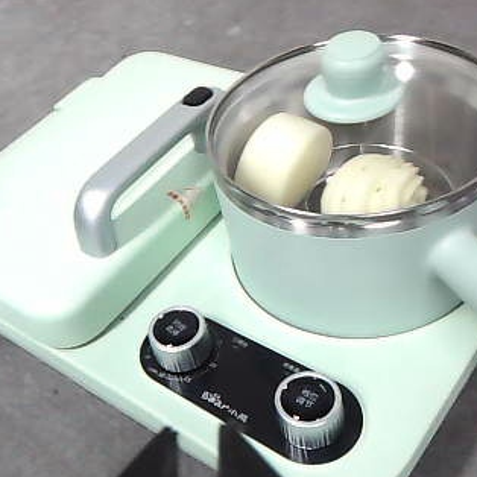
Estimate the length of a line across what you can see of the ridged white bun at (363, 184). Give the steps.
Real size ≈ 5.2 cm
Edge pixels: (325, 184), (424, 184)
Size in the image = 424 - 325 = 99 px
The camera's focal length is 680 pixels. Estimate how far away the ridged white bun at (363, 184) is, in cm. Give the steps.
Distance from the camera = focal length · real size / size in the image = 680 · 5.2 / 99 = 35.7 cm
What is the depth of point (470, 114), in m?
0.367
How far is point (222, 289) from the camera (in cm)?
42.0
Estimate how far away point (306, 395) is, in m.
0.336
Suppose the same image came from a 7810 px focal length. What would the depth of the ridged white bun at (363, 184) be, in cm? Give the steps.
Distance from the camera = focal length · real size / size in the image = 7810 · 5.2 / 99 = 410.2 cm
